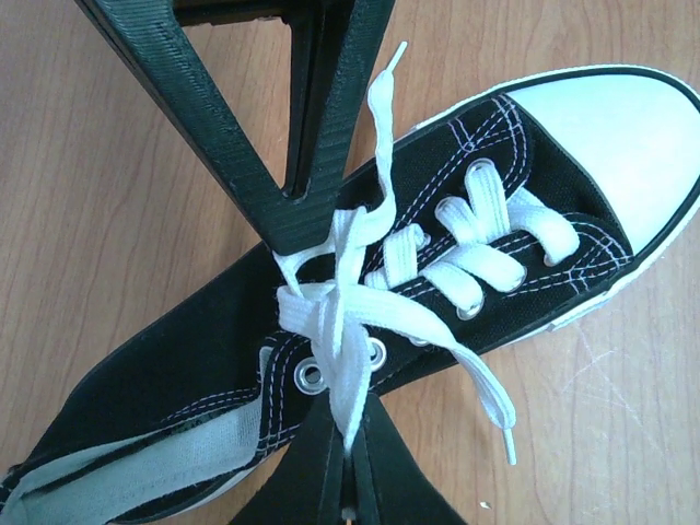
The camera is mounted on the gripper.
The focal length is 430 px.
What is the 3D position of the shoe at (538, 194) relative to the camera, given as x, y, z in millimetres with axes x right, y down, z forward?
(62, -23, 137)

